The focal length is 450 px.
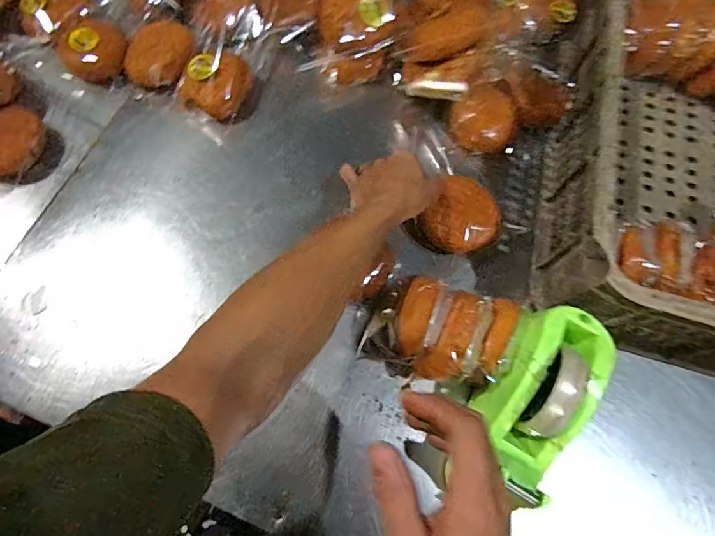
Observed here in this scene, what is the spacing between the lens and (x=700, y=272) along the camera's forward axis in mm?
495

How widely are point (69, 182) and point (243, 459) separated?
406 millimetres

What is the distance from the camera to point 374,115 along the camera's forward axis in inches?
25.74

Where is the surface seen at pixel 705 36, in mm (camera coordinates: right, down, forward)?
(453, -307, 624)

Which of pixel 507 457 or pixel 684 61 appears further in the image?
pixel 684 61

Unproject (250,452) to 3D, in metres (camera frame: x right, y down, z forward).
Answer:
(-0.113, 0.192, 0.470)

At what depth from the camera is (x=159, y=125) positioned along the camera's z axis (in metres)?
0.581

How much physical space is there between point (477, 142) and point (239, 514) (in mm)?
521

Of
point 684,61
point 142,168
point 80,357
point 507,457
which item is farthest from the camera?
point 684,61

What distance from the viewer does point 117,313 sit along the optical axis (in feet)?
1.622

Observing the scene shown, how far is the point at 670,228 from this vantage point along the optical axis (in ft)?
1.639

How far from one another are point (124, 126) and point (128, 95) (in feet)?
0.164

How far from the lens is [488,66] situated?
1.966ft

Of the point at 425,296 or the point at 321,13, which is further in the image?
the point at 321,13

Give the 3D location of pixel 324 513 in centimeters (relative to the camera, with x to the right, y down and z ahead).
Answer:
(-3.6, 24.7, 46.4)

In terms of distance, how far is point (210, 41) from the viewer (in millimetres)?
597

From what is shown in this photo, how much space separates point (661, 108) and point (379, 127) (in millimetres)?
397

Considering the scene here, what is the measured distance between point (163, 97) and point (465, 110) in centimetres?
41.0

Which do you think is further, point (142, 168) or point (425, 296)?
point (142, 168)

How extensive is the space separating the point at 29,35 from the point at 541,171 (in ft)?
2.333

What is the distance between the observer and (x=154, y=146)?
0.572 meters

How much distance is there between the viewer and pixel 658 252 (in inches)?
19.02

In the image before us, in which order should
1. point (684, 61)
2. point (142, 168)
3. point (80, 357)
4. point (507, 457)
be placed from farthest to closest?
1. point (684, 61)
2. point (142, 168)
3. point (80, 357)
4. point (507, 457)
